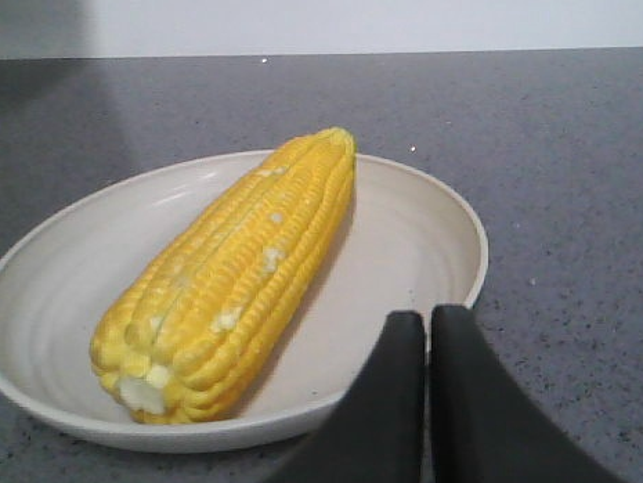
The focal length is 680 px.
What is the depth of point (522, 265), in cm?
30.3
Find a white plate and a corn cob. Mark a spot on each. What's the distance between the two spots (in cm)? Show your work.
White plate: pixel (414, 245), depth ~ 30.7 cm
Corn cob: pixel (183, 342), depth ~ 21.1 cm
Offset across the image ~ 7.2 cm
Depth offset = 30.7 - 21.1 = 9.6 cm
Distance = sqrt(offset across the image**2 + depth offset**2) = sqrt(7.2**2 + 9.6**2) = 12.0 cm
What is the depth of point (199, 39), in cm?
61.7
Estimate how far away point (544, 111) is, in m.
0.477
